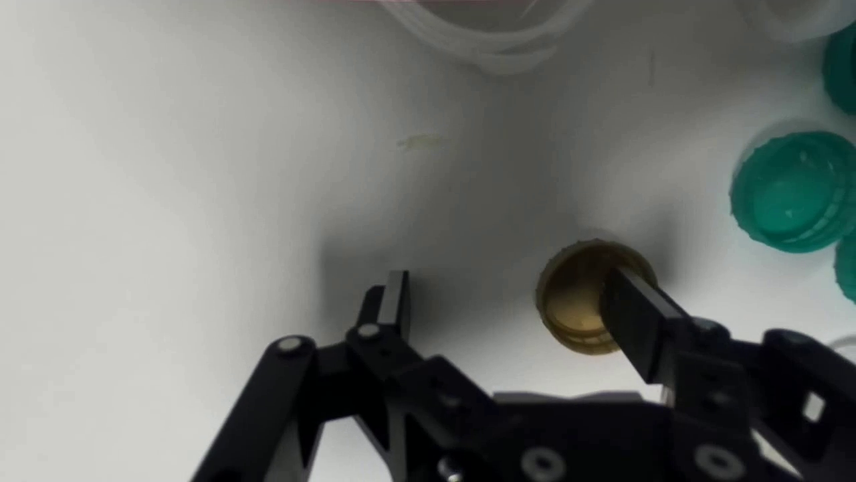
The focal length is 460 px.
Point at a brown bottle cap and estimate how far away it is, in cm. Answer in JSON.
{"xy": [568, 304], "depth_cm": 16.4}
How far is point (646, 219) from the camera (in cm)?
16.0
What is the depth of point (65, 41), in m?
0.142
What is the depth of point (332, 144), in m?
0.151
